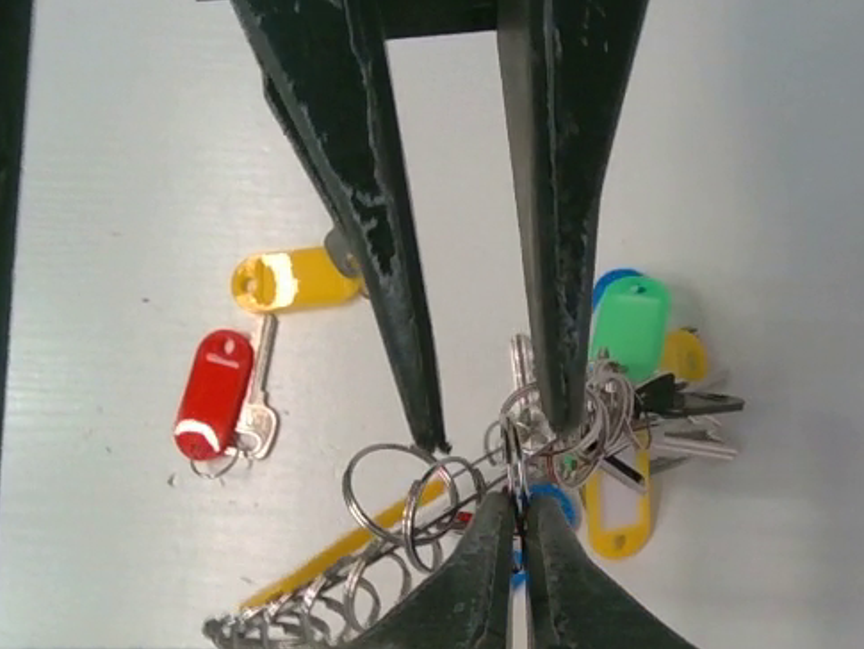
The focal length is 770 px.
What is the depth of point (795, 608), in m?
0.263
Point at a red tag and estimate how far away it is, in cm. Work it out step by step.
Position in the image: (225, 353)
Edge pixels: (195, 458), (233, 332)
Apparent size = √((233 - 195)² + (458 - 332)²) = 132 px
Physical size ≈ 4.8 cm
Depth = focal length · physical size / apparent size = 770 · 4.8 / 132 = 28.0 cm
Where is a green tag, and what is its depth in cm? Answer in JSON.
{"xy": [635, 303], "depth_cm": 26.1}
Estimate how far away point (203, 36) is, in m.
0.288
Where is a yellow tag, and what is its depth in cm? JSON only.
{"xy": [619, 535], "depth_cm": 26.8}
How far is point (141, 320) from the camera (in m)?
0.286
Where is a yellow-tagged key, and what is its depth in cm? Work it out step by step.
Position in the image: (284, 279)
Edge pixels: (230, 287), (343, 273)
Apparent size = √((343 - 230)² + (287 - 273)²) = 114 px
Physical size ≈ 4.3 cm
Depth = focal length · physical size / apparent size = 770 · 4.3 / 114 = 29.0 cm
